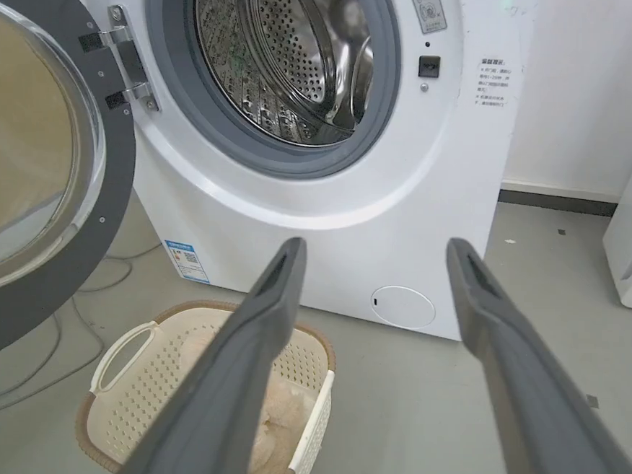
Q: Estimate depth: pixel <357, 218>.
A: approx. 20.6 inches
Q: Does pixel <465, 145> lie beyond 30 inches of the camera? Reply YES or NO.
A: NO
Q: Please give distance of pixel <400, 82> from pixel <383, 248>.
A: approx. 9.5 inches
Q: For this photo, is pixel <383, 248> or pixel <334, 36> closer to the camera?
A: pixel <383, 248>
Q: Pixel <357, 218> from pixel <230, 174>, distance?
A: approx. 8.6 inches
